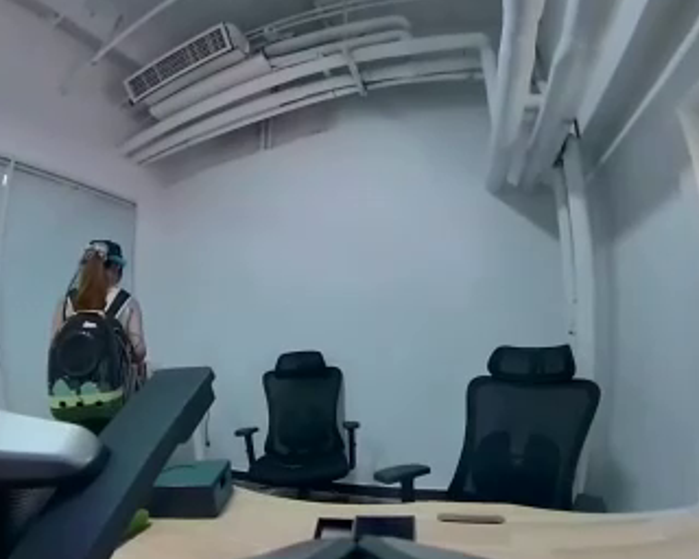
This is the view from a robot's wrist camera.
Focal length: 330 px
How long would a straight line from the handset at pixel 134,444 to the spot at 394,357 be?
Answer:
1.85m.
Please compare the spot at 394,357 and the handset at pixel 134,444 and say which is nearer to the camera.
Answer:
The handset at pixel 134,444.
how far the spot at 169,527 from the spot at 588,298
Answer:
1.63m.
